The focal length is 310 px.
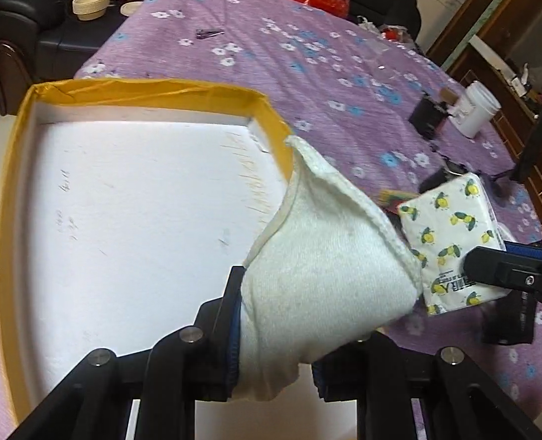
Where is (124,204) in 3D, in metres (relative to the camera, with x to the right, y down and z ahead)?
(-0.110, -0.010, 0.211)

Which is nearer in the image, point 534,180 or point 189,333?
point 189,333

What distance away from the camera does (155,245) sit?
208 mm

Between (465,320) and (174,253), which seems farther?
(465,320)

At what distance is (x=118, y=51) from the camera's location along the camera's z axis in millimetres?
291

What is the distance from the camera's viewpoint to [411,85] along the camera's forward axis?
568mm

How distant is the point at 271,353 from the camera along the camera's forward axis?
8.2cm

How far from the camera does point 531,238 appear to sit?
0.480 meters

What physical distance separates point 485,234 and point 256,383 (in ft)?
0.445

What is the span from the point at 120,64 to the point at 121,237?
210mm

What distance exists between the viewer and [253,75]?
14.16 inches

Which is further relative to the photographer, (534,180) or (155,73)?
(534,180)

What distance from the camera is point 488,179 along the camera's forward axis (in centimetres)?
50.6

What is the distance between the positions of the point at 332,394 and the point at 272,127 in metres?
0.253

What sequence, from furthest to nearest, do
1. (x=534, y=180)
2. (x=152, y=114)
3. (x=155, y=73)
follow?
1. (x=534, y=180)
2. (x=155, y=73)
3. (x=152, y=114)

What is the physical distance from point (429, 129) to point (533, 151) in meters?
0.237

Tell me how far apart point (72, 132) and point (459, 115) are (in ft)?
2.232

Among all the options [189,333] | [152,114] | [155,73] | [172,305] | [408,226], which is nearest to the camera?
[189,333]

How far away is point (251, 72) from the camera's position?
0.361m

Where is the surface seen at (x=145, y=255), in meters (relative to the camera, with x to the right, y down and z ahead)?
(-0.088, 0.026, 0.201)

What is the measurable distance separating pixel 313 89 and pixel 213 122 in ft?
0.598

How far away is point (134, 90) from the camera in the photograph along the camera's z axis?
22.8cm

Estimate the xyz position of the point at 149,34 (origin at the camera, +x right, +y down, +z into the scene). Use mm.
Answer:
(-164, -242, 328)
